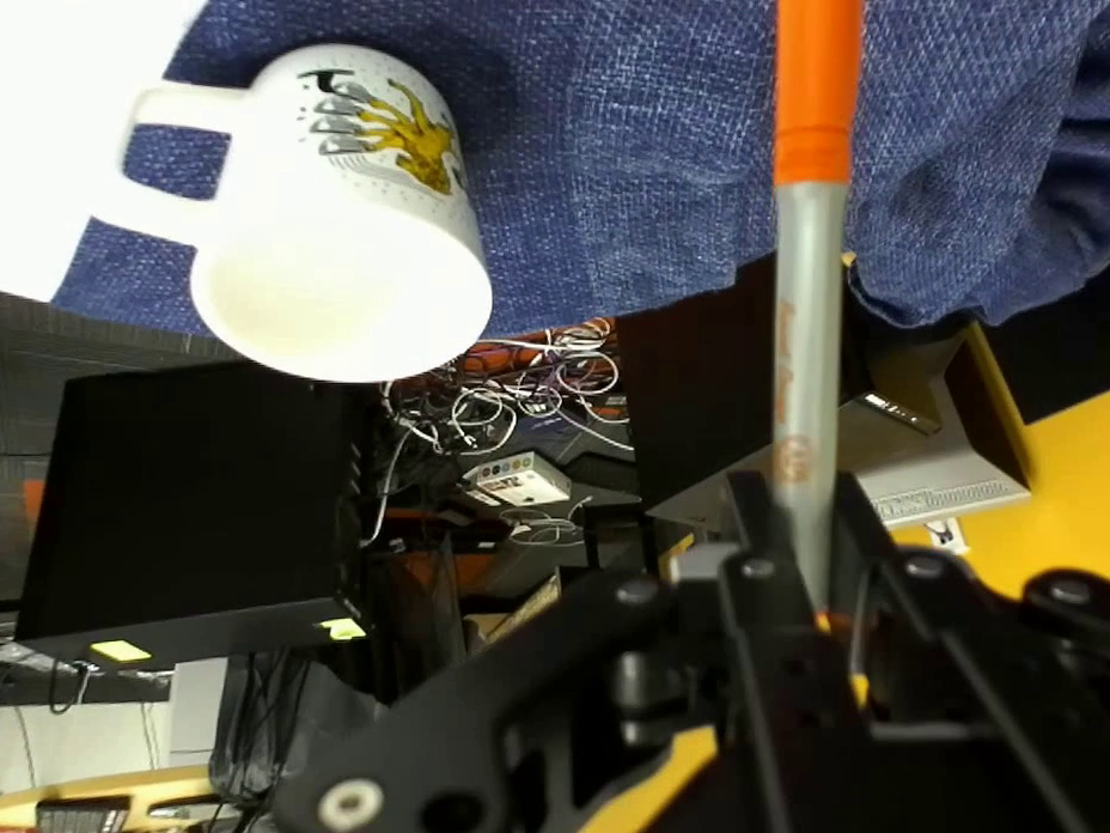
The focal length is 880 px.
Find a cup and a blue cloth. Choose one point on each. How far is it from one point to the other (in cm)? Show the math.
Cup: at (341, 289), depth ≈ 29.2 cm
Blue cloth: at (1059, 117), depth ≈ 50.2 cm
Gap in the image plane ≈ 36.6 cm
Depth gap = 50.2 − 29.2 = 21.0 cm
Total distance = √(gap in the image plane² + depth gap²) = √(36.6² + 21.0²) = 42.2 cm
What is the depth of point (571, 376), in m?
1.892
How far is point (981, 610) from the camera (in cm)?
11.4
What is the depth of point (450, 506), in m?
2.378
